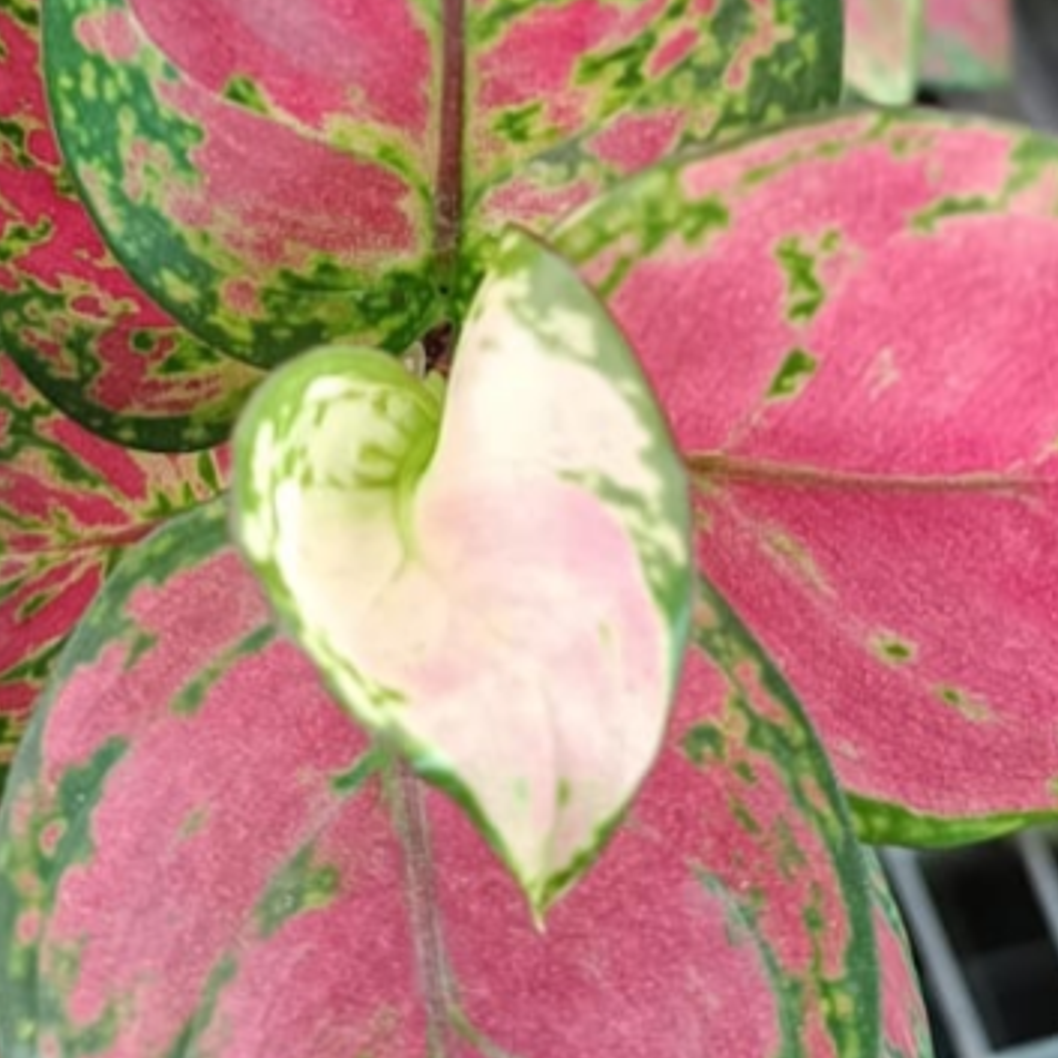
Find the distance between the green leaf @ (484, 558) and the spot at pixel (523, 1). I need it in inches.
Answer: That's roughly 2.2 in.
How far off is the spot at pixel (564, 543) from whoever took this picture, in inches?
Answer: I'd say 11.6 in.
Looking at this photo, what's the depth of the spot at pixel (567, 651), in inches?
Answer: Its depth is about 11.5 in.
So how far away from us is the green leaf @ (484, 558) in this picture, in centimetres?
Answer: Depth: 30.0 cm.
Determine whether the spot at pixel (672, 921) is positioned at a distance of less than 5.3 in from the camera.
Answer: no
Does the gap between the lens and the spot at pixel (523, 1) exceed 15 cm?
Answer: yes
